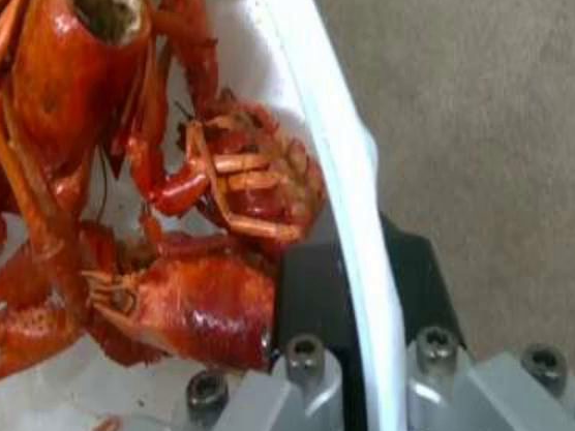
Q1. Can you estimate how far pixel [466, 82] is from pixel [492, 161] in cm? Just the number.
A1. 9.1

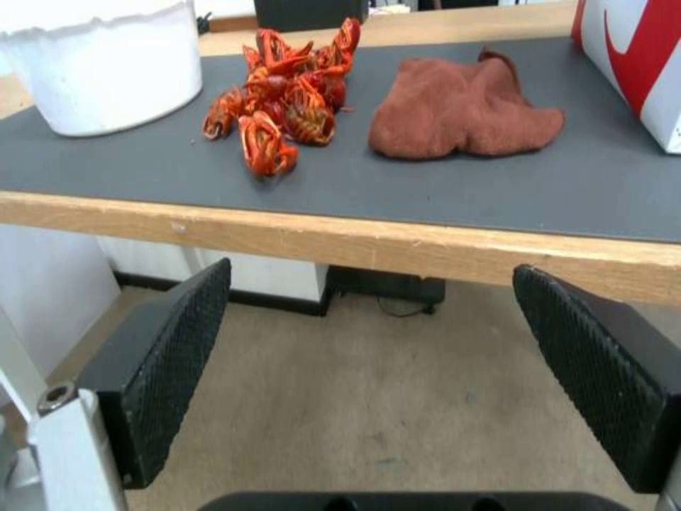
Q2. Can you estimate how far pixel [437, 86] is from pixel [183, 298] in cm? Just the number.
A2. 30.3

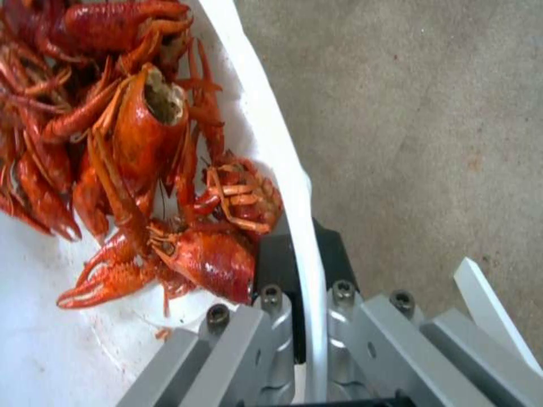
Q3. Can you estimate how far pixel [302, 90] is from pixel [411, 198] in cm? Just the number.
A3. 32.9

